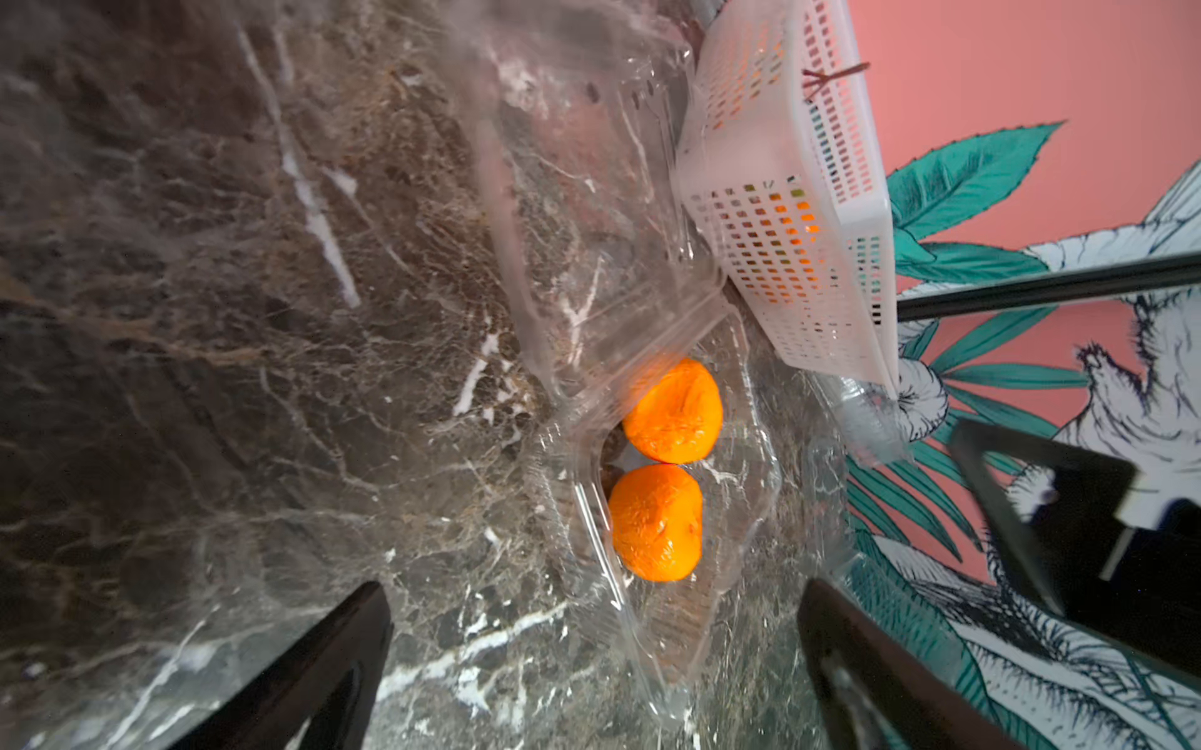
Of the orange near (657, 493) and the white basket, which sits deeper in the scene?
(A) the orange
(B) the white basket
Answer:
(B)
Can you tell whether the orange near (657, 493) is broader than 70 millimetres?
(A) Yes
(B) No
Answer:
(B)
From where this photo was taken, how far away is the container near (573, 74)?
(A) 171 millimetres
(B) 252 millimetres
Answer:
(B)
